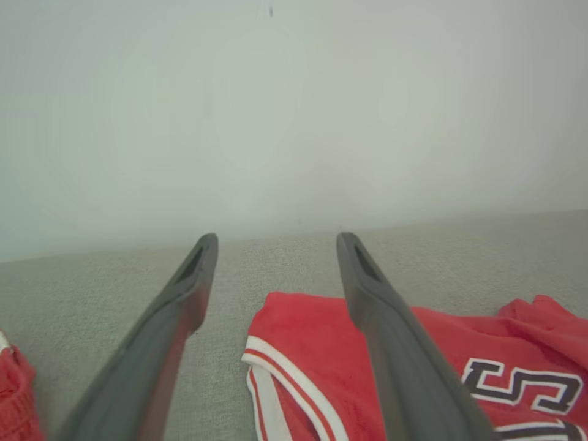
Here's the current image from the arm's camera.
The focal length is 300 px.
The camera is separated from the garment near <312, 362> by 0.205 meters.
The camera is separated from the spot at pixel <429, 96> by 0.485 meters.
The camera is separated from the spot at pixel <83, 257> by 0.324 meters.
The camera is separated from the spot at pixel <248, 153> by 0.449 meters.
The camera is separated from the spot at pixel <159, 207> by 0.450 meters.
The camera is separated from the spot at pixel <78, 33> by 0.326 meters.
